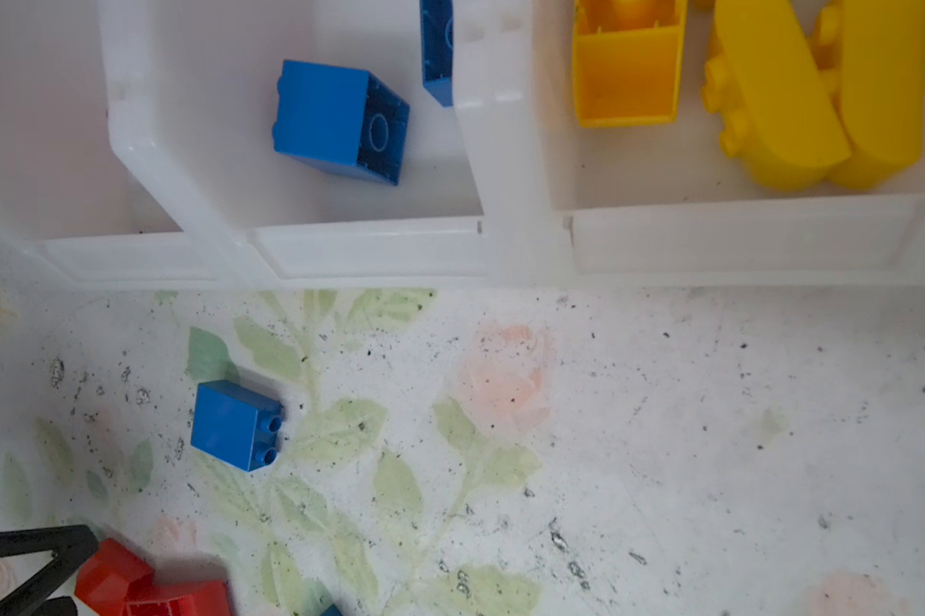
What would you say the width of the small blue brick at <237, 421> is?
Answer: ~44 millimeters
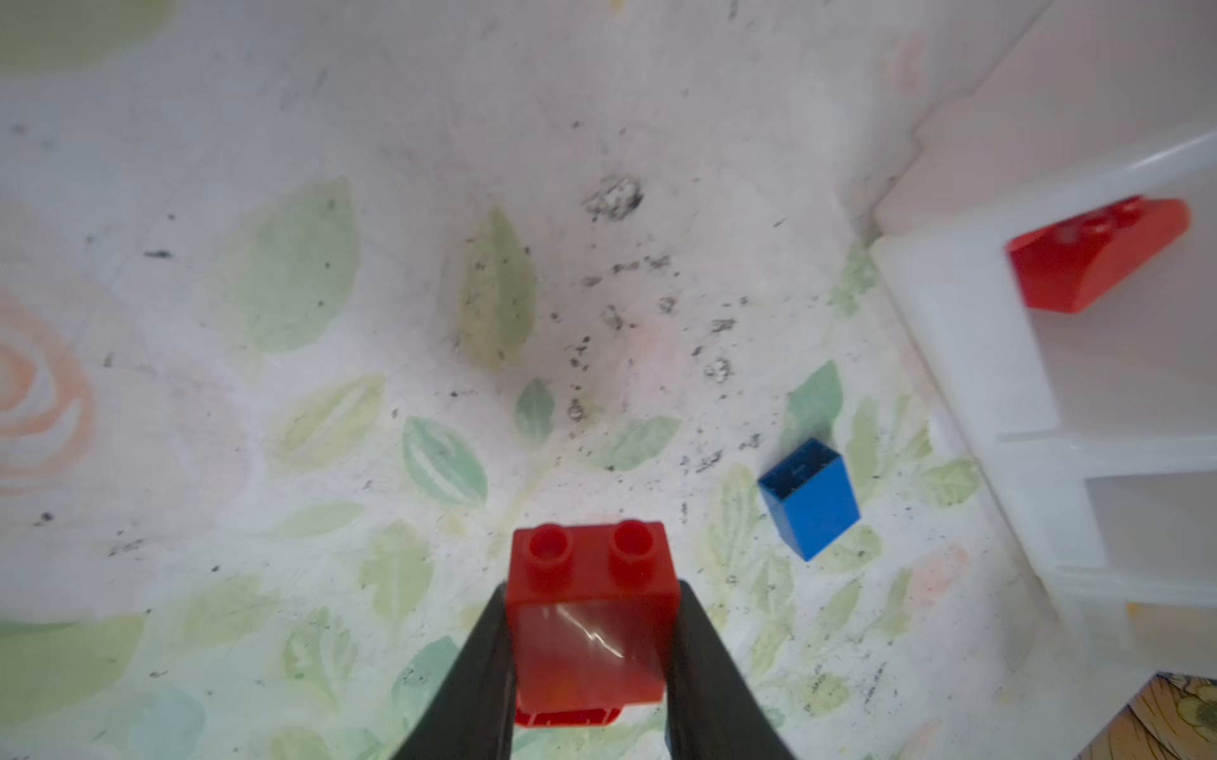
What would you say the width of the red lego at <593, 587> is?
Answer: ~29 millimeters
